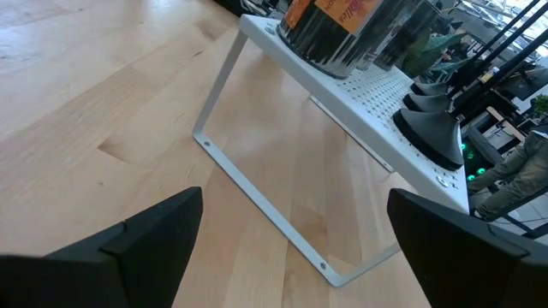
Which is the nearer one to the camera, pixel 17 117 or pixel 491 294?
pixel 491 294

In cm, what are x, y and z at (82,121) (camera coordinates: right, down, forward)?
(-16.3, -2.7, 23.5)

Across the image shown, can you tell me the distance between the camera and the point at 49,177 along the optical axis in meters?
0.191

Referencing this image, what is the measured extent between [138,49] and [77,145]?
0.184m

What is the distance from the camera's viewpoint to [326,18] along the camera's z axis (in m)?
0.195

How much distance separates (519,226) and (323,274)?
12.328 ft

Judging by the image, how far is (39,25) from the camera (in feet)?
0.950

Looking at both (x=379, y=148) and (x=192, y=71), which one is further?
(x=192, y=71)

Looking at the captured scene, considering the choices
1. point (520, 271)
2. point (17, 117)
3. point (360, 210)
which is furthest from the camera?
point (360, 210)

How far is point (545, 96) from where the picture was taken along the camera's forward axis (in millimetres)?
2843

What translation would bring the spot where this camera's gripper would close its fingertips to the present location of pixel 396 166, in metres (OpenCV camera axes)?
(0.073, -0.009, 0.079)

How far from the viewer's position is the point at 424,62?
0.555m

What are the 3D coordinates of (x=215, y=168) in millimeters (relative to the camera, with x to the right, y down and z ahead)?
(-58, 16, 279)

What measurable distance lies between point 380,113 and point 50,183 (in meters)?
0.249

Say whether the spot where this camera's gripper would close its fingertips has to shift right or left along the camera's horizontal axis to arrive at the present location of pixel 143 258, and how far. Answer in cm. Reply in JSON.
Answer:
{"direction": "left", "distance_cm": 4.2}

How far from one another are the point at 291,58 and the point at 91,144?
0.175 meters

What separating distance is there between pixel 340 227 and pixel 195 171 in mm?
174

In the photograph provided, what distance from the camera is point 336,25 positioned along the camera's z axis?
7.71 inches

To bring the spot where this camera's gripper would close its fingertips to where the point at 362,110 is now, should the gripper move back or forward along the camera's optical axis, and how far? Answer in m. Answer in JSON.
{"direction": "forward", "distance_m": 0.095}

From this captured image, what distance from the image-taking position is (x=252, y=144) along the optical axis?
1.113ft

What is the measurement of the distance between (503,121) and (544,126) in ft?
2.168

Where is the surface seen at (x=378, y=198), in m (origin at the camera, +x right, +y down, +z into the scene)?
(0.155, 0.066, 0.409)

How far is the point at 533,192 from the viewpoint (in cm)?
245.4

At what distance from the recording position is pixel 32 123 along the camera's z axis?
0.211 meters

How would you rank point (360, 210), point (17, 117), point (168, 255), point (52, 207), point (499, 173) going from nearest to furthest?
point (168, 255), point (52, 207), point (17, 117), point (360, 210), point (499, 173)

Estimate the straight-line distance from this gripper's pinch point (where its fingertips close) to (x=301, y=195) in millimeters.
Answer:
216
